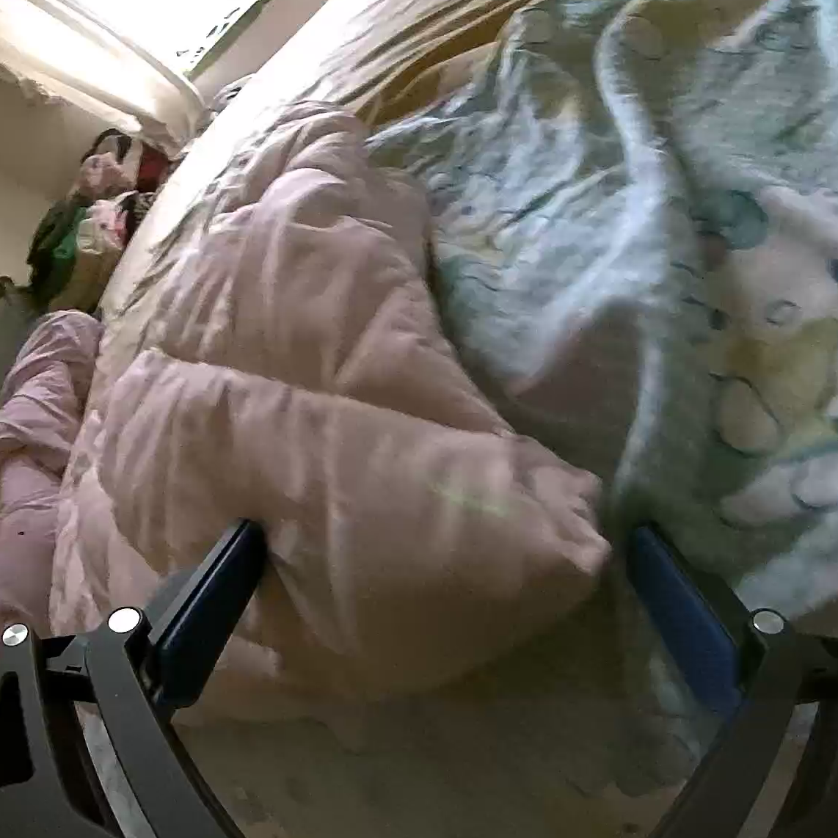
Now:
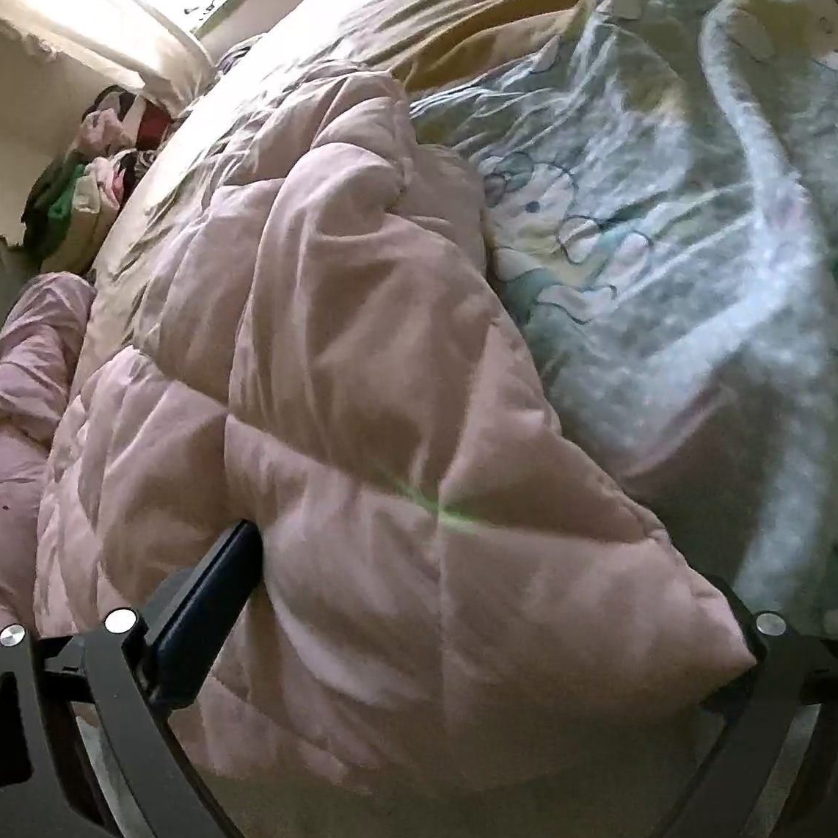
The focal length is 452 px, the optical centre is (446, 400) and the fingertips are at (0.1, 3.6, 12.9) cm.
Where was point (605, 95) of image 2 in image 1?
[520, 110]
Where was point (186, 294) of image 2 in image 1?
[185, 294]
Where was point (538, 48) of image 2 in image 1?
[474, 77]
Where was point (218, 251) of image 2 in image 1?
[209, 257]
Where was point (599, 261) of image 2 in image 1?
[514, 244]
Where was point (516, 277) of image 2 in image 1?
[446, 262]
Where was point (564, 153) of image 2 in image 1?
[491, 163]
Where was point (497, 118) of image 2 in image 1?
[440, 141]
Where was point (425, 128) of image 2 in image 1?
[387, 155]
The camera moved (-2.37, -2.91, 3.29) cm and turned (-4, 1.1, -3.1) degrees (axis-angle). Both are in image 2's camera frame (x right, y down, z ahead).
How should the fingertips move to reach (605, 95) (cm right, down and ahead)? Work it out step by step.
In image 1: (520, 110)
Lens distortion: too large to triangulate
Estimated depth ~ 14.6 cm
Right of the camera ~ 6.5 cm
Down from the camera ~ -12.6 cm
Offset = (right, down, depth) - fingertips = (6.5, -12.6, 14.6) - (0.1, 3.6, 12.9) = (6.4, -16.2, 1.7) cm
If I closed now, would that point be between the fingertips? no
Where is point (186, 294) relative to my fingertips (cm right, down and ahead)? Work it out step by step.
In image 1: (185, 294)
Lens distortion: too large to triangulate
Estimated depth ~ 13.5 cm
Right of the camera ~ -9.0 cm
Down from the camera ~ -3.7 cm
Offset = (right, down, depth) - fingertips = (-9.0, -3.7, 13.5) - (0.1, 3.6, 12.9) = (-9.1, -7.3, 0.6) cm
If I closed now, would that point be between the fingertips? no
